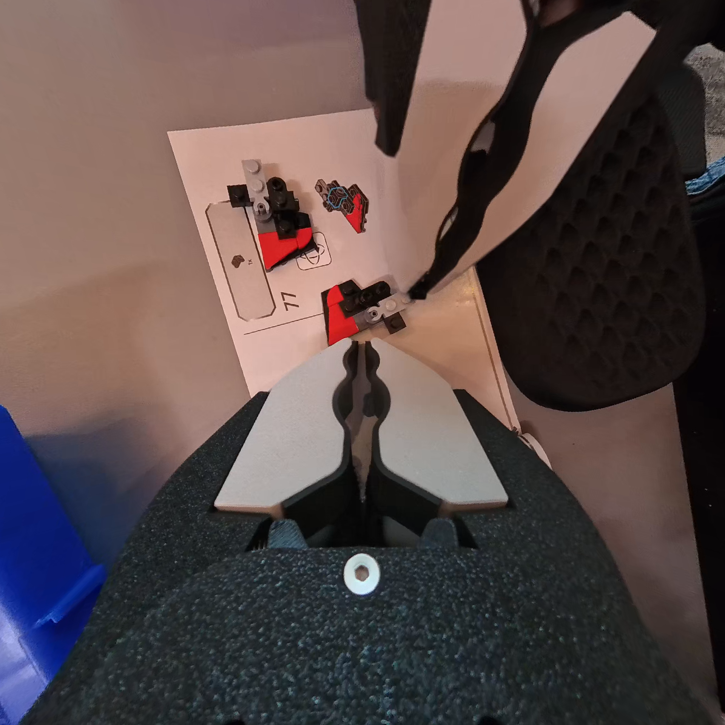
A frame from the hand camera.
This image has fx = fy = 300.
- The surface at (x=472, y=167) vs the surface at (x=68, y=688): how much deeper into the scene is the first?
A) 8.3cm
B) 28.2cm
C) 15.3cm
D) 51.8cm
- A
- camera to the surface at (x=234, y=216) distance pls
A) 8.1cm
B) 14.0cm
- B
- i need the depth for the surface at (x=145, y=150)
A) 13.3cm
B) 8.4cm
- A
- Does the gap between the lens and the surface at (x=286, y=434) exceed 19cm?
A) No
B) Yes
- A
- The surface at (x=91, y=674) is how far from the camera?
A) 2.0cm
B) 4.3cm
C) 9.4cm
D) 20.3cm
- B
